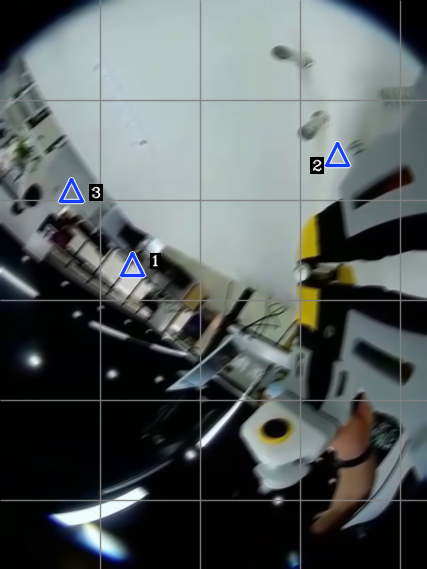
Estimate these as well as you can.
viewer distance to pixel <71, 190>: 0.72 m.
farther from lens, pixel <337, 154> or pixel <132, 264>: Pixel <132, 264>.
